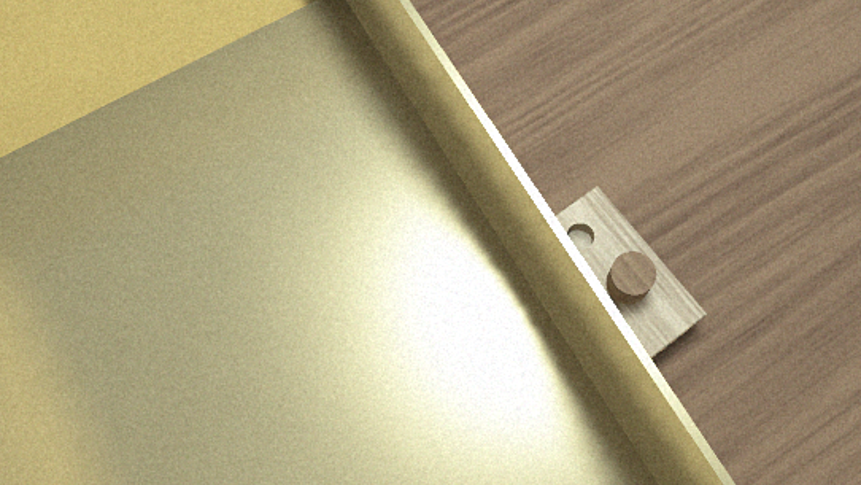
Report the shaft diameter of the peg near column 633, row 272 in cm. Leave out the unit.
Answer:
1.8
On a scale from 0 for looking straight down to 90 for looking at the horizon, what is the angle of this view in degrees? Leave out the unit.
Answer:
20
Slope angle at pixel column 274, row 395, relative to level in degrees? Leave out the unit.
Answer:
0
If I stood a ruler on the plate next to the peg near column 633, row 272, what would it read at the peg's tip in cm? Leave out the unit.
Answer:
1.4
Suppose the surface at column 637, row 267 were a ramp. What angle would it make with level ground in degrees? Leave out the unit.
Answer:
0
